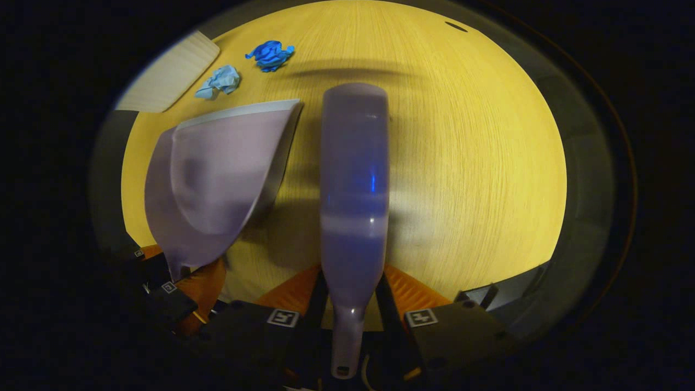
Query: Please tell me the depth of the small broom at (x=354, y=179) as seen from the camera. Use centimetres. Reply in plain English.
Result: The camera sees the small broom at (x=354, y=179) at a depth of 9.0 cm.
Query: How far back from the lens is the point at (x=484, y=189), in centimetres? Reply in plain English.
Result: In this image, the depth of the point at (x=484, y=189) is roughly 13.4 cm.
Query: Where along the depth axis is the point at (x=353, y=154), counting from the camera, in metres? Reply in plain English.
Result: The distance from the camera to the point at (x=353, y=154) is 0.089 m.
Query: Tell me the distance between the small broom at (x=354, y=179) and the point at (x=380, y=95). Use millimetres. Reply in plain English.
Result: Straight-line distance, the small broom at (x=354, y=179) to the point at (x=380, y=95): 64 mm.
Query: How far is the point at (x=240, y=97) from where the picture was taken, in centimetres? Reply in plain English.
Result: In this image, the depth of the point at (x=240, y=97) is roughly 15.3 cm.
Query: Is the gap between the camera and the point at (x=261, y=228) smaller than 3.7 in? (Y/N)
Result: N.
